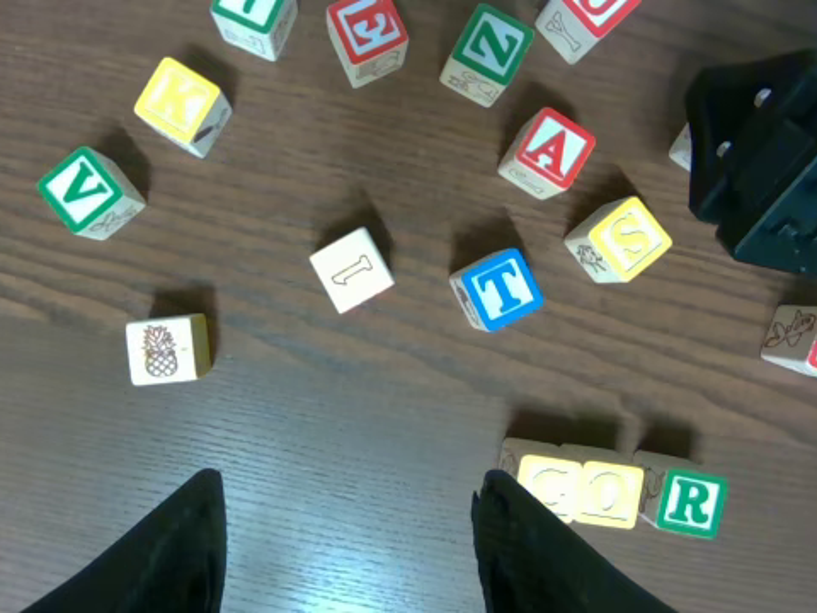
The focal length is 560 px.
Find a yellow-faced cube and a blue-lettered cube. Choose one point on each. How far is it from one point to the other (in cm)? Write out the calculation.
Yellow-faced cube: at (620, 240), depth ~ 25.6 cm
Blue-lettered cube: at (496, 286), depth ~ 25.6 cm
Difference in the image plane ~ 6.2 cm
Depth difference = 25.6 - 25.6 = 0.0 cm
Straight-line distance = sqrt(difference in the image plane**2 + depth difference**2) = sqrt(6.2**2 + 0.0**2) = 6.2 cm
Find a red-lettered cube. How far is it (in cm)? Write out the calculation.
Location: (552, 147)
Edges: (518, 137), (577, 174)
Size in the image = sqrt((577 - 518)**2 + (174 - 137)**2) = 70 px
Real size ~ 3.2 cm
Distance = focal length * real size / size in the image = 560 * 3.2 / 70 = 25.6 cm
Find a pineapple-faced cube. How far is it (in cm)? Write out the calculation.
Location: (165, 341)
Edges: (165, 319), (172, 382)
Size in the image = sqrt((172 - 165)**2 + (382 - 319)**2) = 63 px
Real size ~ 2.9 cm
Distance = focal length * real size / size in the image = 560 * 2.9 / 63 = 25.8 cm
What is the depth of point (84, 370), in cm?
28.6
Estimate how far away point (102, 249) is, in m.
0.284
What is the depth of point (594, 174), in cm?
28.5
